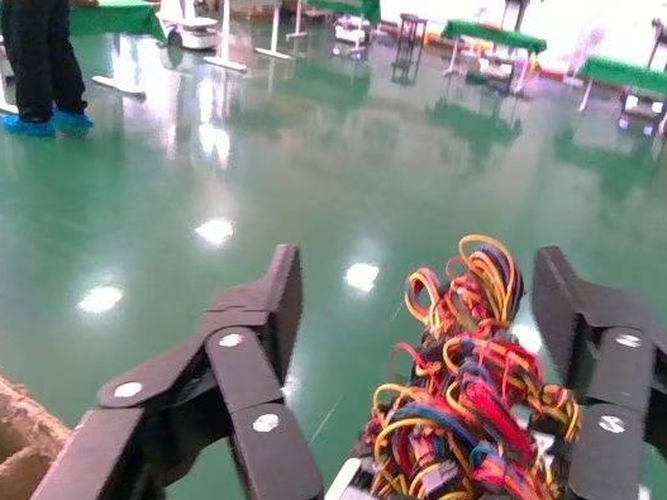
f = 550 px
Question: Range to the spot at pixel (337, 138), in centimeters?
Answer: ~399.8 centimeters

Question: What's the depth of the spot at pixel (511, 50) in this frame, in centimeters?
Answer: ~675.7 centimeters

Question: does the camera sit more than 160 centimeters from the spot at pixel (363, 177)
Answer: yes

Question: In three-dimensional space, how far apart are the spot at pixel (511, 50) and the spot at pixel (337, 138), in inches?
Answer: ~154.9 inches

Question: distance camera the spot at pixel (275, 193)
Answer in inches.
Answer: ~122.0 inches

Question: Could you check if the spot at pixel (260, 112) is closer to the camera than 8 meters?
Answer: yes

